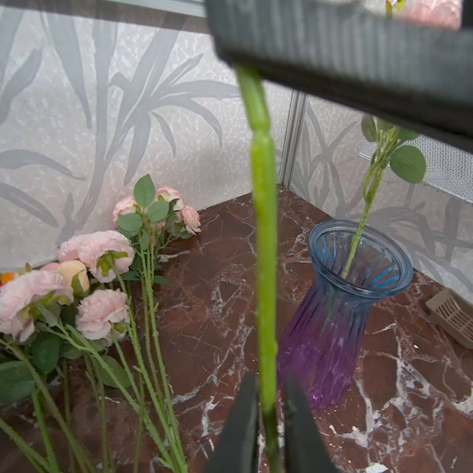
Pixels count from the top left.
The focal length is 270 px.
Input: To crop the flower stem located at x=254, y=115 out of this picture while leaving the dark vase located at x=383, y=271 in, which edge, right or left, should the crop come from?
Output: Left.
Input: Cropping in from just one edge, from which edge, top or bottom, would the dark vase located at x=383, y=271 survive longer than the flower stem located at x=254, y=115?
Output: Top.
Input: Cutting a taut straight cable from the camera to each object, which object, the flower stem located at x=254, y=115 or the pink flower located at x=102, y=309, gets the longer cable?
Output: The pink flower.
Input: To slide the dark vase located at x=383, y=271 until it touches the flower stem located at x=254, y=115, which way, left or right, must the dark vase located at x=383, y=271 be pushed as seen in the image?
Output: Left.
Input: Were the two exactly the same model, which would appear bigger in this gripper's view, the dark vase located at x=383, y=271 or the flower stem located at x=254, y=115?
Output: The flower stem.
